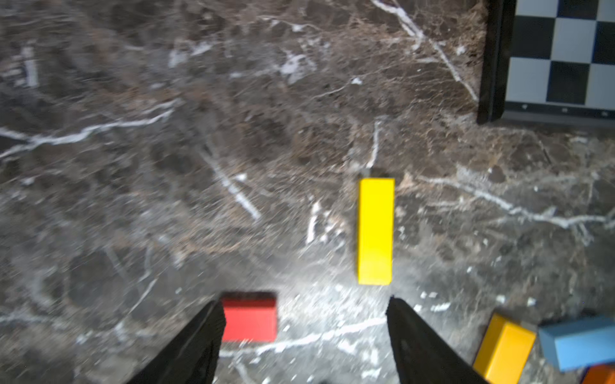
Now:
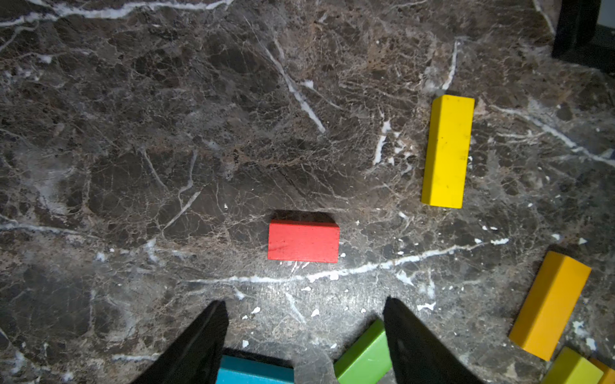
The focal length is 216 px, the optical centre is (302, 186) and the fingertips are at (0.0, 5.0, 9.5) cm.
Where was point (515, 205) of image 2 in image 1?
[453, 271]
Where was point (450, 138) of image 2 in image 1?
[372, 219]
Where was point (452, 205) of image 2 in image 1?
[383, 282]
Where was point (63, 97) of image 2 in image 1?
[42, 210]
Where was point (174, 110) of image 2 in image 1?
[128, 213]
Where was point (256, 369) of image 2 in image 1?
out of view
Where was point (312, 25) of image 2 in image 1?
[239, 125]
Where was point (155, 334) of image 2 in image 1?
out of view
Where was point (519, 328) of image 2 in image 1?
out of view
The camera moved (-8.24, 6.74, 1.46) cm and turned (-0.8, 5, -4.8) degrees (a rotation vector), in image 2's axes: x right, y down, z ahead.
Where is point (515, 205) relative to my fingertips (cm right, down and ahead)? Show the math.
In image 1: (453, 271)
Lens distortion: small
With the camera's turn undone = (453, 271) rotated by (0.8, -5, 4.8) degrees = (419, 274)
Parallax in x = 419 − 515 = -96 px
Pixels from centre = 419 − 302 = 117 px
Depth = (focal length × move right − pixels from centre × move ahead) ÷ parallax = (216 × (-8.24) − 117 × 1.46) ÷ (-96) = (-1779.84 − 170.82) ÷ (-96) = -1950.66 ÷ (-96) = 20.3 cm
Right of the camera ≈ 20.2 cm
Down from the camera ≈ 1.7 cm
From the fingertips = (right, down, depth) − fingertips = (20.2, 1.7, 20.3) − (0.0, 5.0, 9.5) = (20.2, -3.3, 10.8) cm
Would closing now pinch that exact spot? no
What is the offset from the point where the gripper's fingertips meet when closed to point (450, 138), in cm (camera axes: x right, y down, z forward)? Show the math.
In image 1: (372, 219)
Lens distortion: small
With the camera's turn undone = (372, 219) rotated by (0.8, -5, 4.8) degrees = (349, 220)
Parallax in x = 349 − 450 = -101 px
Pixels from centre = 349 − 302 = 47 px
Depth = (focal length × move right − pixels from centre × move ahead) ÷ parallax = (216 × (-8.24) − 47 × 1.46) ÷ (-101) = (-1779.84 − 68.62) ÷ (-101) = -1848.46 ÷ (-101) = 18.3 cm
Right of the camera ≈ 12.6 cm
Down from the camera ≈ -3.8 cm
From the fingertips = (right, down, depth) − fingertips = (12.6, -3.8, 18.3) − (0.0, 5.0, 9.5) = (12.6, -8.8, 8.8) cm
Would closing now pinch that exact spot? no
